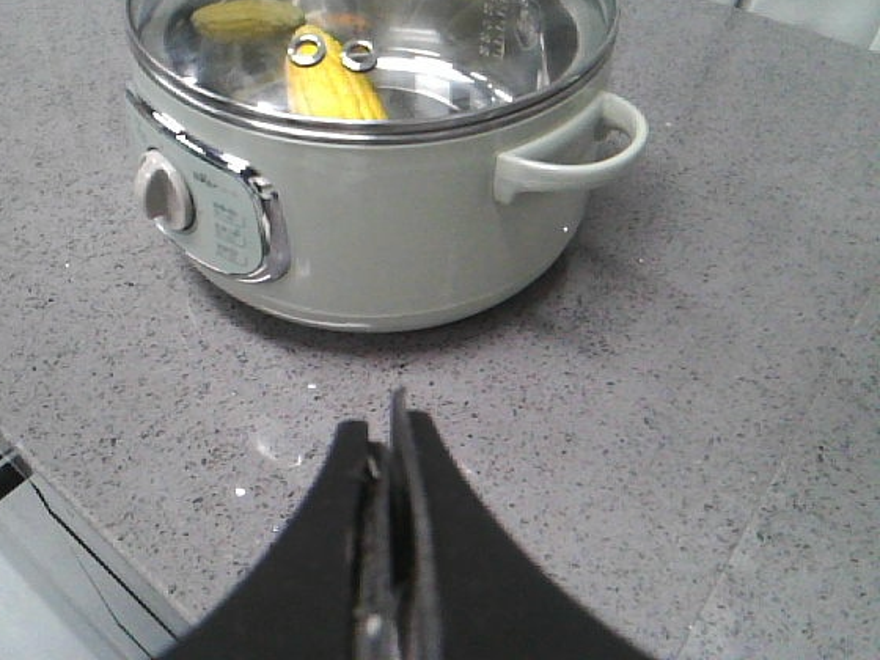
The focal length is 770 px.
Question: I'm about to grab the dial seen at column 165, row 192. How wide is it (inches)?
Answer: About 1.3 inches across.

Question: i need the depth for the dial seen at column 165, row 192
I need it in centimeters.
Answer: 35.2 centimeters from the camera.

